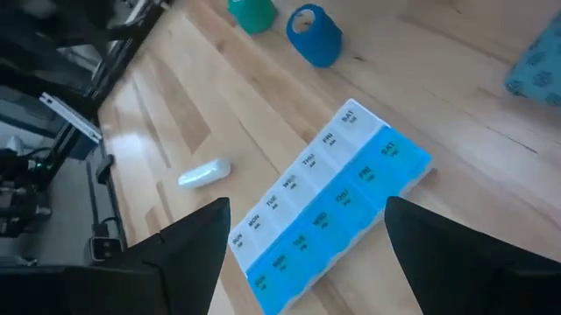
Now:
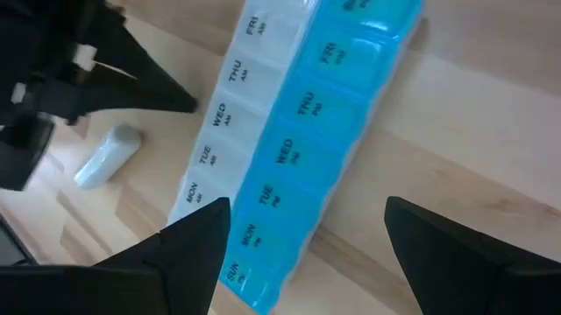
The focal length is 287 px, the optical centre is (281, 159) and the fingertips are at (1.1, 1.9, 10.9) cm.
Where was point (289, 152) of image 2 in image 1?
[322, 220]
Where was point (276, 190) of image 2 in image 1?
[306, 240]
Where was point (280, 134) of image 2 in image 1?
[320, 208]
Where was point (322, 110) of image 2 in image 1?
[349, 203]
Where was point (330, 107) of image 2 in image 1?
[355, 203]
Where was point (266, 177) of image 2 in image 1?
[303, 230]
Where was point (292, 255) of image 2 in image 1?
[300, 285]
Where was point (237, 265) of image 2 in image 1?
[264, 278]
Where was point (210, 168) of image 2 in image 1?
[271, 210]
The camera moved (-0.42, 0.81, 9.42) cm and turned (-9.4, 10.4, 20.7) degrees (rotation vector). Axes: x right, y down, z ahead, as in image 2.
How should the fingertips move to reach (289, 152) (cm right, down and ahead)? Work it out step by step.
Match in image 1: (322, 220)
Lens distortion: small
Without the rotation = (322, 220) rotated by (9.4, -10.4, -20.7) degrees = (280, 164)
Disparity in y = 164 − 152 = 12 px
Pixels from centre = 164 − 159 = 5 px
Depth = (focal length × move down − pixels from centre × move ahead) / disparity = (287 × 0.81 − 5 × 9.42) / 12 = (232.47 − 47.1) / 12 = 185.37 / 12 = 15.4 cm
Right of the camera = (x − centre x) × depth / focal length = (289 − 281) × 15.4 / 287 = 0.4 cm
Down from the camera = (y − centre y) × depth / focal length = (152 − 159) × 15.4 / 287 = -0.4 cm
From the fingertips = (right, down, depth) − fingertips = (0.4, -0.4, 15.4) − (1.1, 1.9, 10.9) = (-0.7, -2.3, 4.5) cm
Would closing now pinch that exact spot? no
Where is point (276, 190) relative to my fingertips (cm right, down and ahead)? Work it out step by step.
Match in image 1: (306, 240)
Lens distortion: small
Without the rotation = (306, 240) rotated by (9.4, -10.4, -20.7) degrees = (273, 187)
Disparity in x = 273 − 276 = -3 px, too small to triangulate
Estimated depth ≈ 15.6 cm
Right of the camera = (x − centre x) × depth / focal length = (276 − 281) × 15.6 / 287 = -0.3 cm
Down from the camera = (y − centre y) × depth / focal length = (190 − 159) × 15.6 / 287 = 1.7 cm
From the fingertips = (right, down, depth) − fingertips = (-0.3, 1.7, 15.6) − (1.1, 1.9, 10.9) = (-1.4, -0.2, 4.7) cm
Would closing now pinch that exact spot? no
